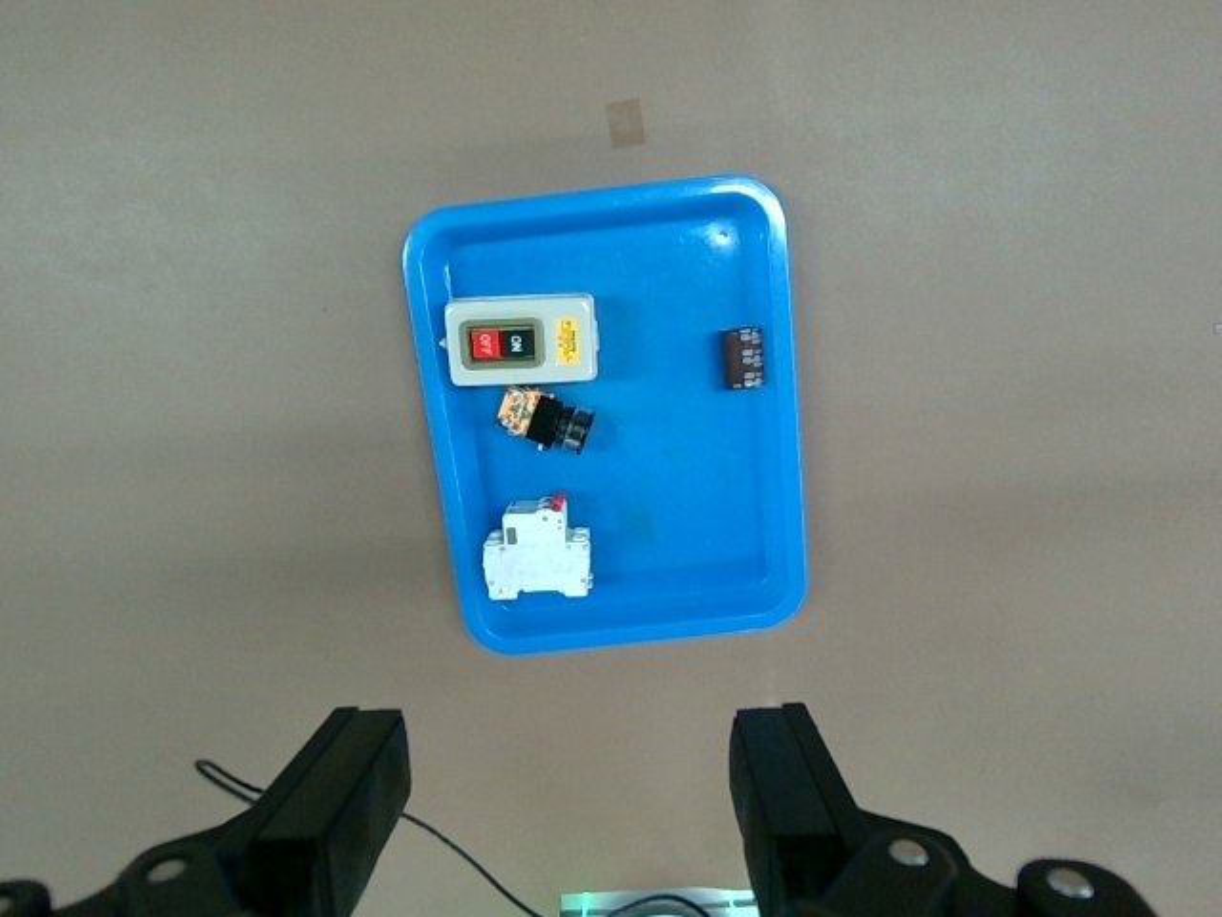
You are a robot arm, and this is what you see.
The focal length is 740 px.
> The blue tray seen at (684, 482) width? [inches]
roughly 10.3 inches
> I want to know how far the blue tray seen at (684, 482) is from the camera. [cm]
The blue tray seen at (684, 482) sits about 57.3 centimetres away.
